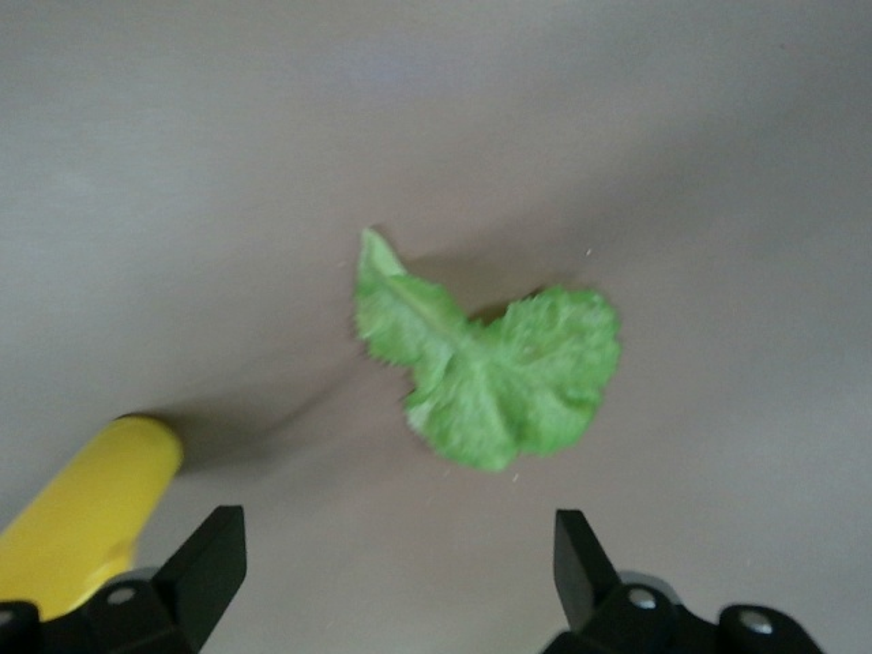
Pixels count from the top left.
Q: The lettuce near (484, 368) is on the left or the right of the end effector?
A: I'm going with right.
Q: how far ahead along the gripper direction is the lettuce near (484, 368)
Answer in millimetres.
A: About 132 millimetres, forward only.
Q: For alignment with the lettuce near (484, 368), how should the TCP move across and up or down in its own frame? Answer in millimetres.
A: Shift 37 millimetres right and 23 millimetres up.
